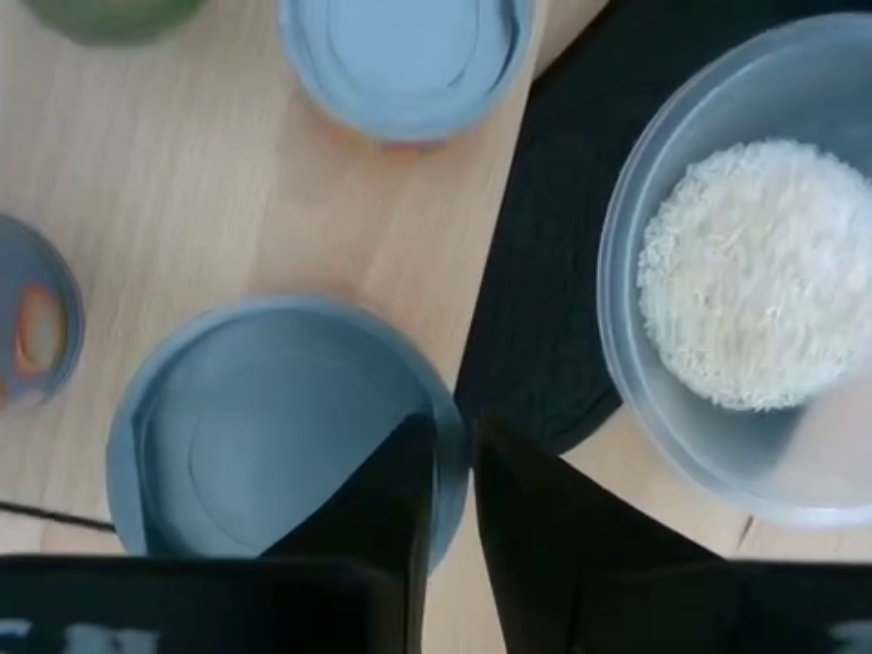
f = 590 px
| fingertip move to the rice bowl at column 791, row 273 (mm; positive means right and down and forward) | (136, -3, 114) |
